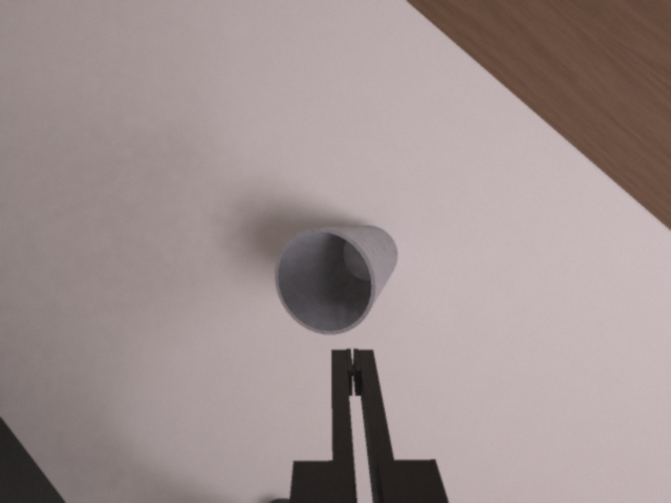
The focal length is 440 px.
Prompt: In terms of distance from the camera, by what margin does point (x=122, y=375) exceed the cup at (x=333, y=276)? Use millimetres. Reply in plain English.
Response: Relative to the camera, point (x=122, y=375) is deeper than the cup at (x=333, y=276) by 183mm.

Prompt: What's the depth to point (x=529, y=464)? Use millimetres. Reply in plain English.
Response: From the viewpoint of this photo, point (x=529, y=464) is 403mm away.

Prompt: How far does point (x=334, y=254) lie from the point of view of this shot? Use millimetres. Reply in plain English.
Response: The camera sees point (x=334, y=254) at a depth of 415mm.

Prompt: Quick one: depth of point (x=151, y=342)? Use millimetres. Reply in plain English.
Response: From the viewpoint of this photo, point (x=151, y=342) is 558mm away.

